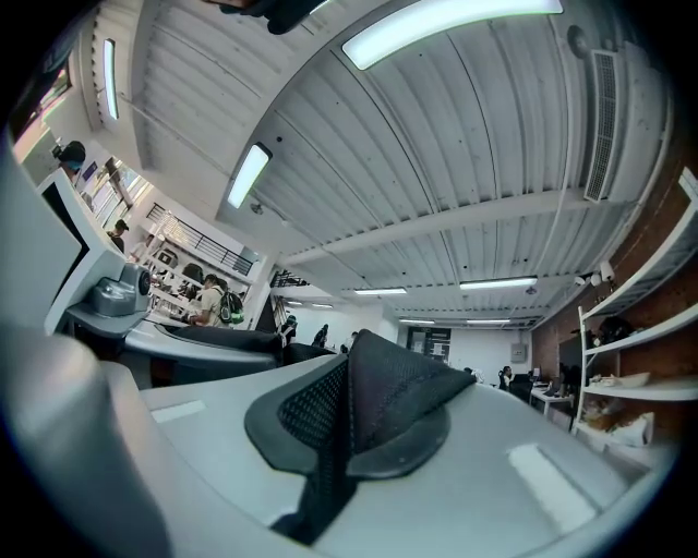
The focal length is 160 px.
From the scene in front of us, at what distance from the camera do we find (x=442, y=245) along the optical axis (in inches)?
90.94

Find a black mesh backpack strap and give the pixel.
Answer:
(398, 391)

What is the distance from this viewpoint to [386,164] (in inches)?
56.74

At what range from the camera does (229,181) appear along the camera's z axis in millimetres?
1744

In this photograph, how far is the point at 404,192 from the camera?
1.693 m

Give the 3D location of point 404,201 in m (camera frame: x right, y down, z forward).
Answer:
(0.634, -0.887, 1.804)

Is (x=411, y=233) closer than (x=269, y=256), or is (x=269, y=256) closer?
(x=411, y=233)

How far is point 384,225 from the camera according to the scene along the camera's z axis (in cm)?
225.9

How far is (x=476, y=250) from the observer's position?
7.062 ft

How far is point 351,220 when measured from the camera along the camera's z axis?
7.701 feet

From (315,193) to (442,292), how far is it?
352.1cm

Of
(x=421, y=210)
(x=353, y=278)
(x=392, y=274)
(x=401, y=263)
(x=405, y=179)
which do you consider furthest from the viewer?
(x=353, y=278)

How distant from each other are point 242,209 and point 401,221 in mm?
2762

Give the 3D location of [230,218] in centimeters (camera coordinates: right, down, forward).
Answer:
(-252.6, -120.7, 291.6)

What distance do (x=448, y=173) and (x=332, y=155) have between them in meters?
1.193

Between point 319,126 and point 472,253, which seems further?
point 472,253

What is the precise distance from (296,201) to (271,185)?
1.373ft

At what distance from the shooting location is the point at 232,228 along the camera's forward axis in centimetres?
307.9
